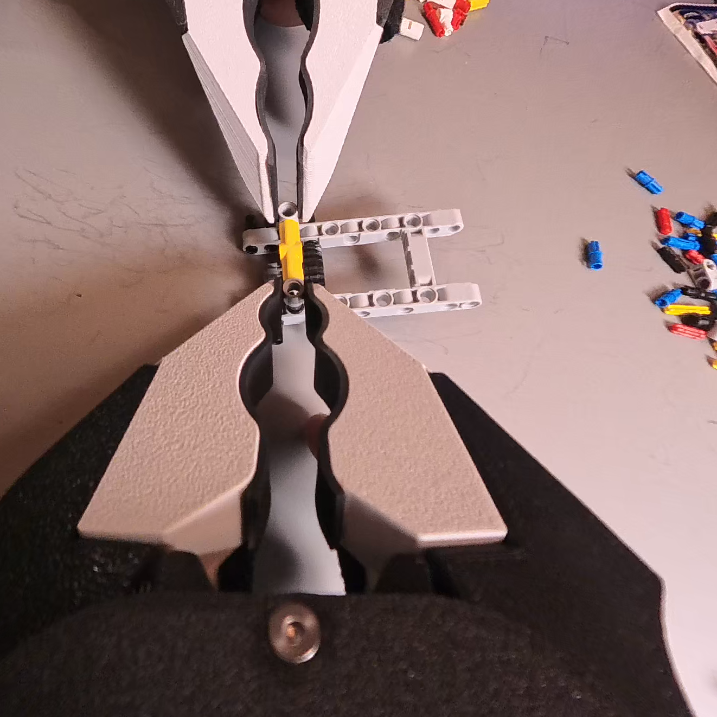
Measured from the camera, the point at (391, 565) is 0.063 m away.
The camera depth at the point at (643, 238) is 0.249 m.
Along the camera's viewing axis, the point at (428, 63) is 0.245 m out.
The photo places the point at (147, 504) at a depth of 0.065 m.
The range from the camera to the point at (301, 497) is 0.152 m.
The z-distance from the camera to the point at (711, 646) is 0.186 m.
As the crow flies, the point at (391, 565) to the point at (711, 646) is 0.187 m.
